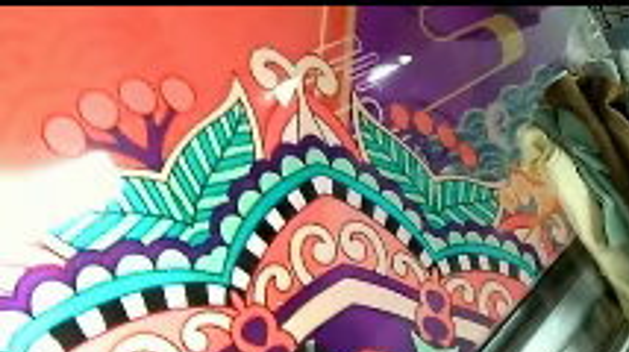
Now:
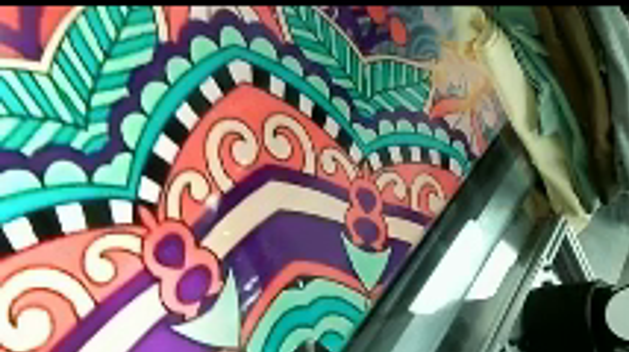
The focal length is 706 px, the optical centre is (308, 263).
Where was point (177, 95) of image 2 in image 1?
[268, 202]
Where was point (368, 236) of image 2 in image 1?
[436, 333]
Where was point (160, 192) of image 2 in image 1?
[249, 281]
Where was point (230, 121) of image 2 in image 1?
[312, 226]
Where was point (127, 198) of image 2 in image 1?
[222, 283]
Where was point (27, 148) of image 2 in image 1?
[145, 238]
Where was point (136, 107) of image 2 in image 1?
[234, 210]
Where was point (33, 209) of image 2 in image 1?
[146, 287]
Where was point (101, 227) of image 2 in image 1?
[199, 306]
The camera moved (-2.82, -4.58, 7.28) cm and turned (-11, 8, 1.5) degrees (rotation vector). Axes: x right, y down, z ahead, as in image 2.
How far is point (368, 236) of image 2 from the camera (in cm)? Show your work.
Same point in image 1: (436, 333)
Lens distortion: small
Without the rotation = (436, 333) rotated by (11, -8, -1.5) degrees = (336, 195)
Disparity in y = 195 - 236 = -41 px
Pixels from centre = 195 - 263 = -68 px
Depth = (focal length * move down - pixels from centre * move ahead) / disparity = (706 * (-4.58) - (-68) * 7.28) / (-41) = (-3233.48 - (-495.04)) / (-41) = -2738.44 / (-41) = 66.8 cm
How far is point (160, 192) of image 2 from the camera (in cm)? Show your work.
Same point in image 1: (249, 281)
Lens distortion: small
Without the rotation = (249, 281) rotated by (11, -8, -1.5) degrees = (145, 146)
Disparity in y = 146 - 192 = -46 px
Pixels from centre = 146 - 263 = -117 px
Depth = (focal length * move down - pixels from centre * move ahead) / disparity = (706 * (-4.58) - (-117) * 7.28) / (-46) = (-3233.48 - (-851.76)) / (-46) = -2381.72 / (-46) = 51.8 cm
